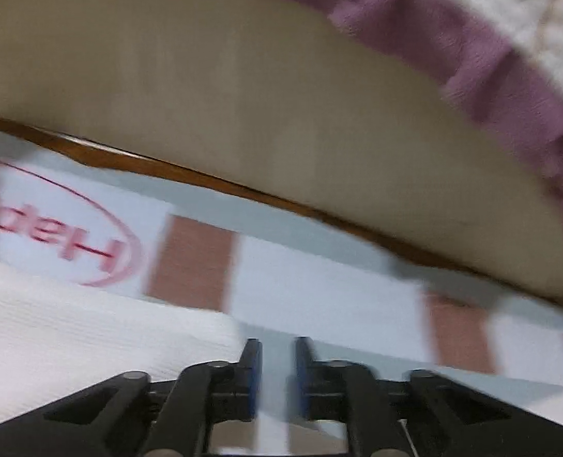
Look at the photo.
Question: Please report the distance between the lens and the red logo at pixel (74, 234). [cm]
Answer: 20.3 cm.

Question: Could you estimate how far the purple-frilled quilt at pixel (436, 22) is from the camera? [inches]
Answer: 6.8 in.

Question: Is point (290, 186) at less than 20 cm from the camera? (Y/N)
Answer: N.

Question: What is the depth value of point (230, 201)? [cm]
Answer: 27.0 cm.

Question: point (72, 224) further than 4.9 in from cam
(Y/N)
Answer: Y.

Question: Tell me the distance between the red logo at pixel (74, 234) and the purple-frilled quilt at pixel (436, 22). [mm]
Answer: 236 mm.

